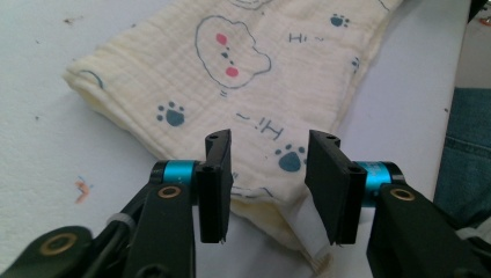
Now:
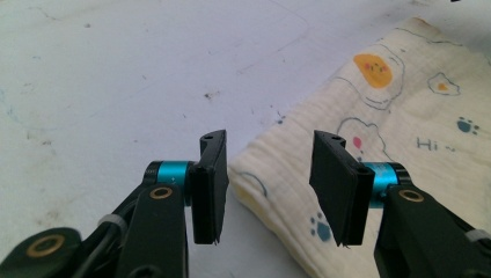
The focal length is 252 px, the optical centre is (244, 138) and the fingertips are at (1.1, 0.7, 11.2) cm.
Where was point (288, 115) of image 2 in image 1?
[142, 17]
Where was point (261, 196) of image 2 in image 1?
[96, 88]
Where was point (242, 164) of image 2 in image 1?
[81, 63]
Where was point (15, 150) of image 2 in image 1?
out of view
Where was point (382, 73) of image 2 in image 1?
out of view
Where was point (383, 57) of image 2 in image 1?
out of view
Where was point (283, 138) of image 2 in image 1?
[131, 37]
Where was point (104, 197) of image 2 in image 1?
out of view
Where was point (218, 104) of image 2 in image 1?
[80, 28]
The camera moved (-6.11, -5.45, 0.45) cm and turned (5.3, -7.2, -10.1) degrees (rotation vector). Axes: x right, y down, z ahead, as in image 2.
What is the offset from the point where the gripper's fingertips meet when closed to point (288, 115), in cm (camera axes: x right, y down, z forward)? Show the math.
Same point in image 1: (142, 17)
Lens distortion: small
Corrected for the turn = (142, 17) rotated by (-5.3, 7.2, 10.1) degrees = (199, 36)
Disparity in x = 199 - 288 = -89 px
Pixels from centre = 199 - 244 = -45 px
Depth = (focal length * move right - pixels from centre * move ahead) / disparity = (252 * (-6.11) - (-45) * 0.45) / (-89) = (-1539.72 - (-20.25)) / (-89) = -1519.47 / (-89) = 17.1 cm
Right of the camera = (x - centre x) * depth / focal length = (288 - 244) * 17.1 / 252 = 3.0 cm
Down from the camera = (y - centre y) * depth / focal length = (115 - 138) * 17.1 / 252 = -1.6 cm
Offset = (right, down, depth) - fingertips = (3.0, -1.6, 17.1) - (1.1, 0.7, 11.2) = (1.9, -2.3, 5.9) cm
Is that point where the fingertips would close? no
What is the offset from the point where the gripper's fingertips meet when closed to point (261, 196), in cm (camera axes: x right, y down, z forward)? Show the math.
Same point in image 1: (96, 88)
Lens distortion: small
Corrected for the turn = (96, 88) rotated by (-5.3, 7.2, 10.1) degrees = (146, 94)
Disparity in x = 146 - 261 = -115 px
Pixels from centre = 146 - 244 = -98 px
Depth = (focal length * move right - pixels from centre * move ahead) / disparity = (252 * (-6.11) - (-98) * 0.45) / (-115) = (-1539.72 - (-44.1)) / (-115) = -1495.62 / (-115) = 13.0 cm
Right of the camera = (x - centre x) * depth / focal length = (261 - 244) * 13.0 / 252 = 0.9 cm
Down from the camera = (y - centre y) * depth / focal length = (196 - 138) * 13.0 / 252 = 3.0 cm
Offset = (right, down, depth) - fingertips = (0.9, 3.0, 13.0) - (1.1, 0.7, 11.2) = (-0.2, 2.3, 1.8) cm
Is that point where the fingertips would close? no
